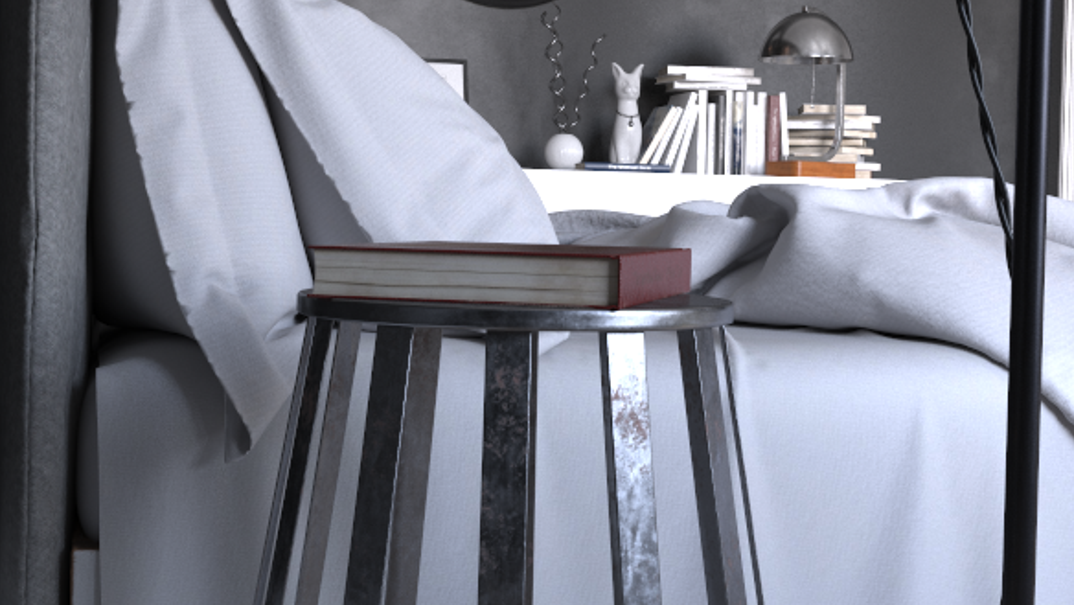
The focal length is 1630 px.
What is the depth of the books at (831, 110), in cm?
593.4
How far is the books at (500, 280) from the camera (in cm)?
152.9
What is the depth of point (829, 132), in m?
5.935
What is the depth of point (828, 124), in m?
5.941
